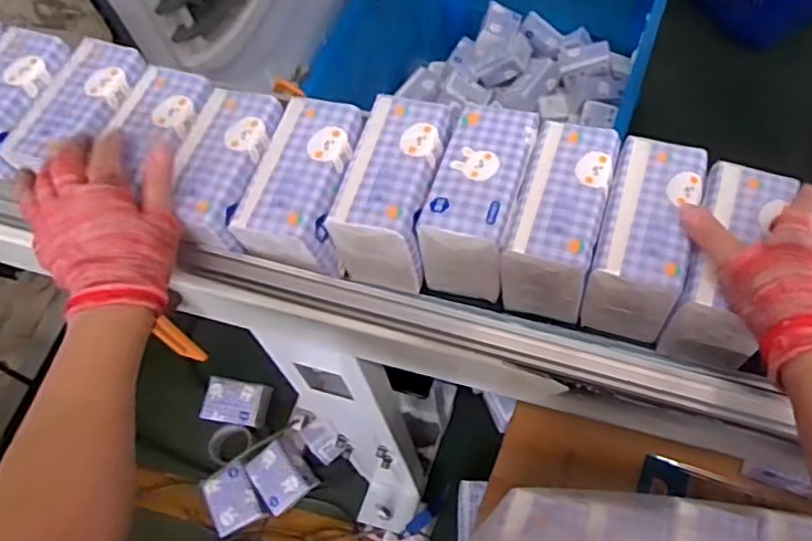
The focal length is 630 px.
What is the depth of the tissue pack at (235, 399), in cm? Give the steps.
Edge pixels: (204, 397), (268, 409)
Physical size ≈ 13.7 cm
Apparent size = √((268 − 204)² + (409 − 397)²) = 65 px
Depth = focal length × physical size / apparent size = 630 × 13.7 / 65 = 132.8 cm
